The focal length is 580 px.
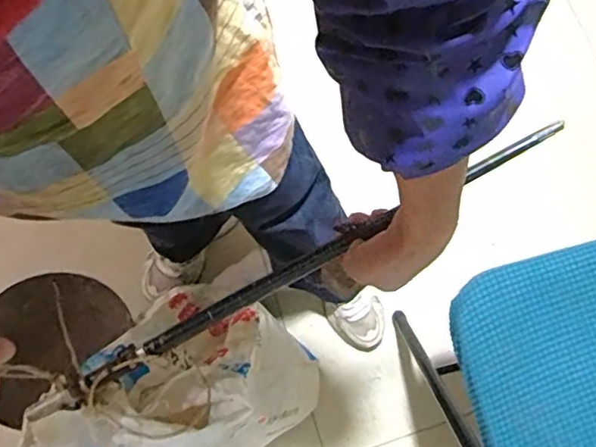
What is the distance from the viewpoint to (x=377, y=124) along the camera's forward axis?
30.2 cm

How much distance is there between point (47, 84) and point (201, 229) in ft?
2.347

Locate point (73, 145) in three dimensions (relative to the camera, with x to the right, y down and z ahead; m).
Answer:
(-0.142, -0.049, 0.376)

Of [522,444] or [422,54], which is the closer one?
[422,54]

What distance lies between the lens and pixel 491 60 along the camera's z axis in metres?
0.269

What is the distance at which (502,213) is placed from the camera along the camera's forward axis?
112.2cm

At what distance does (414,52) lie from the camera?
0.255 m

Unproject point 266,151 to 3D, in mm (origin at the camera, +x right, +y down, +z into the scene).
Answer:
(-33, -75, 609)

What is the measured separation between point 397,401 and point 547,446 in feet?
1.426

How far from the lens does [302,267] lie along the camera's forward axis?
0.523 m

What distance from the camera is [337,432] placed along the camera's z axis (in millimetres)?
1046

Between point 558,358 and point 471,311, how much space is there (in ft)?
0.361

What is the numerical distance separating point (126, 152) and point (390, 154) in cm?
20.8

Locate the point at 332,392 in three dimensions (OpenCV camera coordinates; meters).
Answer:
(0.064, 0.310, 1.062)

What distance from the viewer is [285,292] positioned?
1.100m

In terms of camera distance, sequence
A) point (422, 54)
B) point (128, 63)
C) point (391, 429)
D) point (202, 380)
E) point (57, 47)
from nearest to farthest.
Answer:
point (422, 54) < point (57, 47) < point (128, 63) < point (202, 380) < point (391, 429)

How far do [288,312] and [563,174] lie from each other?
619mm

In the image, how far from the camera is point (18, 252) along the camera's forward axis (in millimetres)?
1147

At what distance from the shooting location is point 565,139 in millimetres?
1168

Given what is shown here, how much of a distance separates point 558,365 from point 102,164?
536mm

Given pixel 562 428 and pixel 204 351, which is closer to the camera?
pixel 562 428

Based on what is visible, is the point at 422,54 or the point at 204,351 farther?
the point at 204,351

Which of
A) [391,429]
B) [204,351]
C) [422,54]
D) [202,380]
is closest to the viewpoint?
[422,54]
